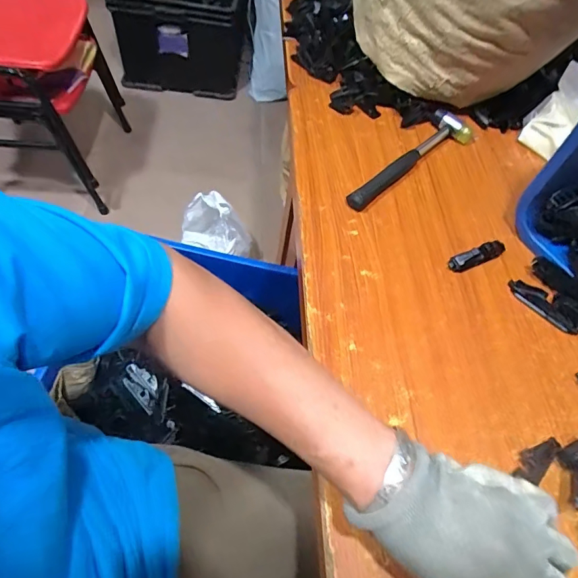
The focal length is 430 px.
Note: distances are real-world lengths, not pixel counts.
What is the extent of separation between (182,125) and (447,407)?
138.5cm

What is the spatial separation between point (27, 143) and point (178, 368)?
3.257ft

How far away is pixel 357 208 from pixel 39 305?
379 mm

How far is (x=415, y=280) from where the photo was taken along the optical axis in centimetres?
47.0

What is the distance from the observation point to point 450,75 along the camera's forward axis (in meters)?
0.584

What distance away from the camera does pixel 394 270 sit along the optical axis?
47.5cm

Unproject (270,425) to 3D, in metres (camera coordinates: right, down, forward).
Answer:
(-0.013, 0.095, 0.300)

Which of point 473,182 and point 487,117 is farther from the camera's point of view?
point 487,117

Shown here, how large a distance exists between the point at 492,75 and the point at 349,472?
22.67 inches

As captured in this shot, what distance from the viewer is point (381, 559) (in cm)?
32.0

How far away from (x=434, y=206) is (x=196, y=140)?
113.8cm

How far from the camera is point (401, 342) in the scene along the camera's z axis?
1.399ft

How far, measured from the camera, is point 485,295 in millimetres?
475

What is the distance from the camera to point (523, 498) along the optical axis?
28.2 cm

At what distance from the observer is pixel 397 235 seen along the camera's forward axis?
500mm

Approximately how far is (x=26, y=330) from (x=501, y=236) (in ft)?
1.651

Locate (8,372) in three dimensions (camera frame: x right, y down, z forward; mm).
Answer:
(-133, 40, 204)

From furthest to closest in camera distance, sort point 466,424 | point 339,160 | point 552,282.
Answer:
point 339,160
point 552,282
point 466,424

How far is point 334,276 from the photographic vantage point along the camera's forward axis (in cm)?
46.1

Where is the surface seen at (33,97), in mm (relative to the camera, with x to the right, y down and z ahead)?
(-578, -435, 974)

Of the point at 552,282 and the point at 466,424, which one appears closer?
the point at 466,424

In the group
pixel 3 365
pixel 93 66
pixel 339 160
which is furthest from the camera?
pixel 93 66
